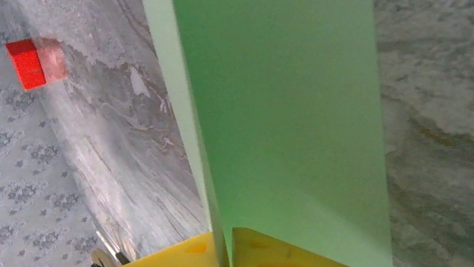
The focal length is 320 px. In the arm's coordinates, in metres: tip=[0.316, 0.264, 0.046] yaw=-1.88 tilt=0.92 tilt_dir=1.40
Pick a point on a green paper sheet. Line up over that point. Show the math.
Green paper sheet: at (259, 9)
Where the gripper would land: (288, 204)
Error right in the picture ≈ -0.016 m
Error up in the picture ≈ 0.059 m
Picture right, in the arm's axes = (cos(yaw), sin(yaw)) = (cos(-1.88), sin(-1.88)) = (-0.304, -0.953)
Picture up, in the arm's axes = (-sin(yaw), cos(yaw)) = (0.953, -0.304)
Move = error right · picture right + error up · picture up = -0.016 · (-0.304, -0.953) + 0.059 · (0.953, -0.304) = (0.061, -0.003) m
New position = tip + move = (0.316, 0.264) + (0.061, -0.003) = (0.377, 0.261) m
Length of the move = √(0.061² + (-0.003)²) = 0.061 m
Lined up already (within 0.02 m)? 0.061 ≥ 0.02, so no
